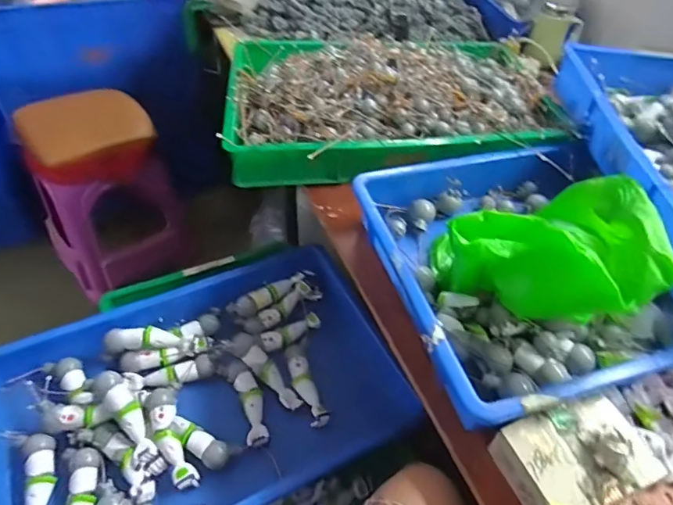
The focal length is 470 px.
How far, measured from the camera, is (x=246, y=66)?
0.919m

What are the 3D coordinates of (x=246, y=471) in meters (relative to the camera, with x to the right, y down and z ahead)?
(-0.124, 0.304, 0.658)

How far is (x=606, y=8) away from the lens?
105.7cm

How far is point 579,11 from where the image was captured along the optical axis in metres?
1.090

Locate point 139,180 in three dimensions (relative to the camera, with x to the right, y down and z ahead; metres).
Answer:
(-0.576, -0.209, 1.399)

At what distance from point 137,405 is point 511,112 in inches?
28.51

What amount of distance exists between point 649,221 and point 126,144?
47.14 inches

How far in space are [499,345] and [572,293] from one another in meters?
0.111

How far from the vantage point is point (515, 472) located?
0.444m

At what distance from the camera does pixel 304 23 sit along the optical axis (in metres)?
1.114

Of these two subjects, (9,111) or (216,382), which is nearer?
(216,382)

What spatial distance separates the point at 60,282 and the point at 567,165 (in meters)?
1.548

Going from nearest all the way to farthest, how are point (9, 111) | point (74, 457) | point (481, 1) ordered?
1. point (74, 457)
2. point (481, 1)
3. point (9, 111)

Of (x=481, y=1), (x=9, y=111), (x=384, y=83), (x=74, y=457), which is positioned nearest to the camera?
(x=74, y=457)

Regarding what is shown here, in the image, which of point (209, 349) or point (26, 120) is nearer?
point (209, 349)

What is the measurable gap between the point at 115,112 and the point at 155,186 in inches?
9.37

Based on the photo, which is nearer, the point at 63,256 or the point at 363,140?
the point at 363,140

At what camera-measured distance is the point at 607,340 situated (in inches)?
20.26

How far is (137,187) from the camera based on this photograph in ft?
4.595

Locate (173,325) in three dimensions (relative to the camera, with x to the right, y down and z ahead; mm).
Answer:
(-281, 126, 823)

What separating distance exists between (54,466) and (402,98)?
0.715m

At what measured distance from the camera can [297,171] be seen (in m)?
0.736

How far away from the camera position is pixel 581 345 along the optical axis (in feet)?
1.717
